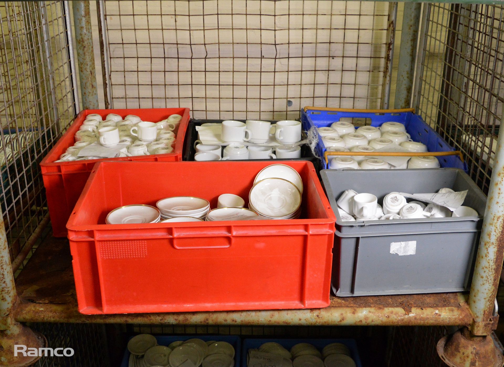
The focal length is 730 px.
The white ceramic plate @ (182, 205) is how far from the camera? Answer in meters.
2.00 m
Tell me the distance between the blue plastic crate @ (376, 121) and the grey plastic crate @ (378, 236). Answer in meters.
0.84 m
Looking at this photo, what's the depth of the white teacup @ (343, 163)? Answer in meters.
2.09 m
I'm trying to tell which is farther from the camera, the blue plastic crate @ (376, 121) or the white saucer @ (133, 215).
the blue plastic crate
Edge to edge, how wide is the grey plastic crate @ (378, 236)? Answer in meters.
0.36 m
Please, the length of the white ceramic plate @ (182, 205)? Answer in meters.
0.15 m
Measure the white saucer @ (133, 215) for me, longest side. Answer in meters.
0.14 m
